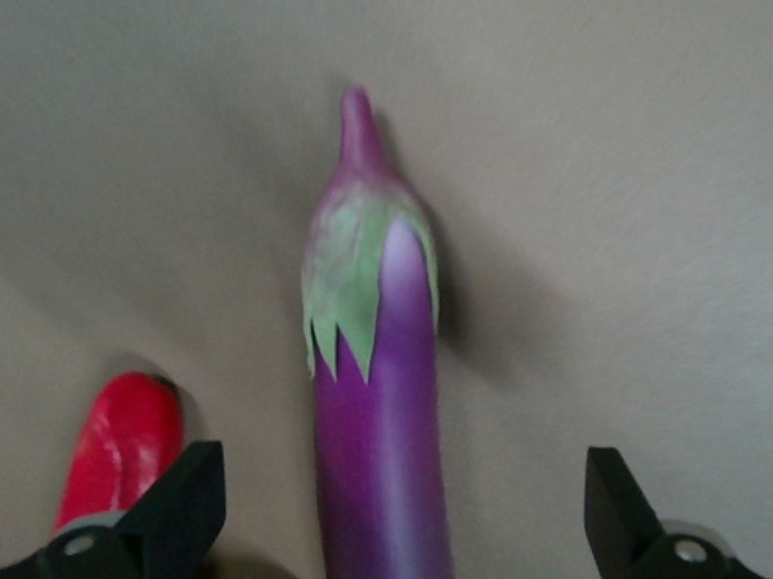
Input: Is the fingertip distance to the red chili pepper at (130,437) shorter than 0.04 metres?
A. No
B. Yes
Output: A
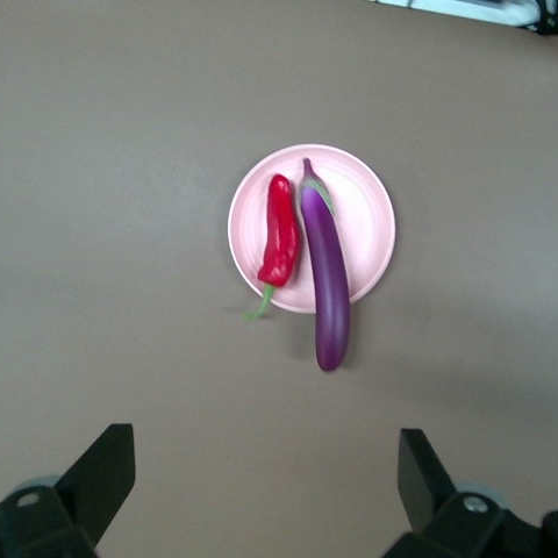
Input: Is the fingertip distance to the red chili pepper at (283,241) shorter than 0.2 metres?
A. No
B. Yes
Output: A
